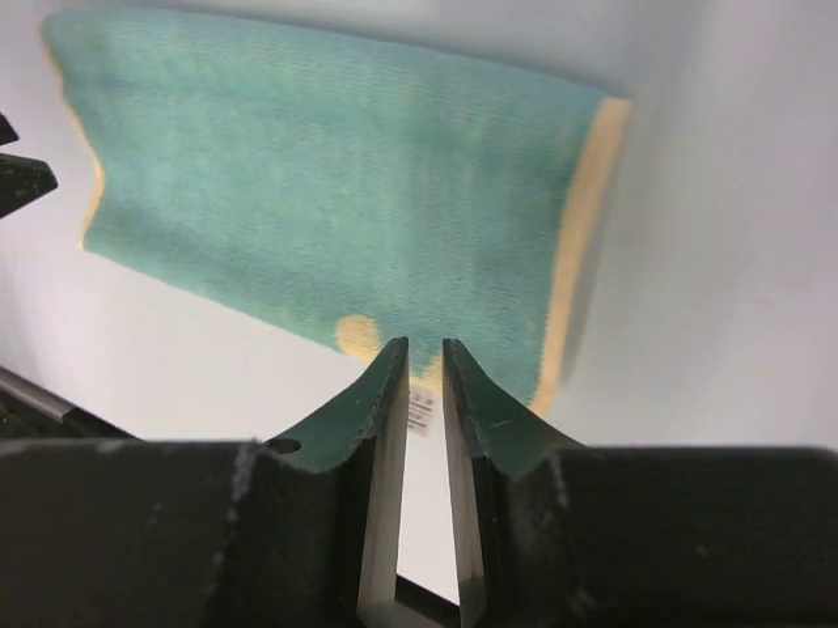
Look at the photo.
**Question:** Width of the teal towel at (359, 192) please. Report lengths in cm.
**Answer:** 13.8 cm

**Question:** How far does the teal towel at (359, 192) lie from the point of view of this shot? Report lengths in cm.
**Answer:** 21.1 cm

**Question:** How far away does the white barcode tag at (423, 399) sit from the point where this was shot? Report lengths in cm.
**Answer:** 23.8 cm

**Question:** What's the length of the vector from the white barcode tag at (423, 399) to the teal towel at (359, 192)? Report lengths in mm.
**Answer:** 97 mm

